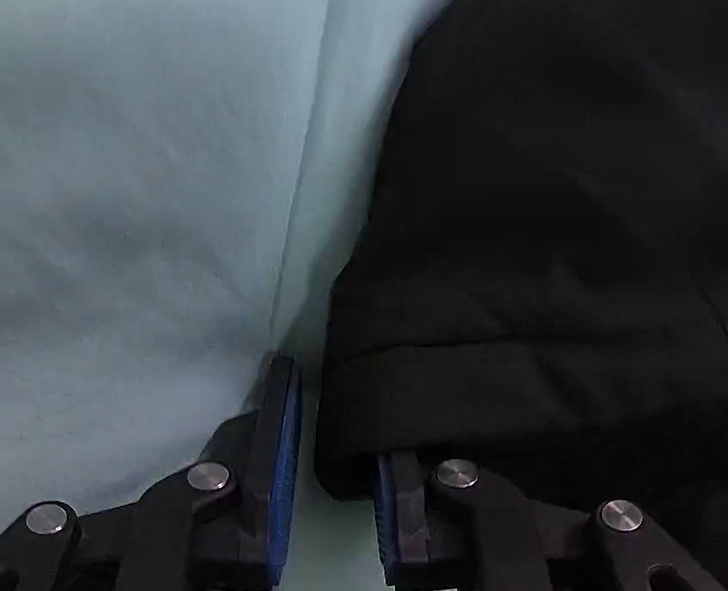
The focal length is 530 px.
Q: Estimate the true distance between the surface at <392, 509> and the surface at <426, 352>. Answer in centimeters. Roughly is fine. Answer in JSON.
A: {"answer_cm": 3}
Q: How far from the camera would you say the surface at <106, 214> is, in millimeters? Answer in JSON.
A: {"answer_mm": 82}
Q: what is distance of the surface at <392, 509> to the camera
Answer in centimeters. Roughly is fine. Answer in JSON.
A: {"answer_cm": 8}
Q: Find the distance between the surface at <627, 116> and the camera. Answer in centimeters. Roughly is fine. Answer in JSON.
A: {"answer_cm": 12}
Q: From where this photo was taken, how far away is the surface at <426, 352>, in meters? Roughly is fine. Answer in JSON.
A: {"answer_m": 0.10}
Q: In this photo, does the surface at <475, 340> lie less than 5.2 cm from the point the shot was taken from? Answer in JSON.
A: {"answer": false}
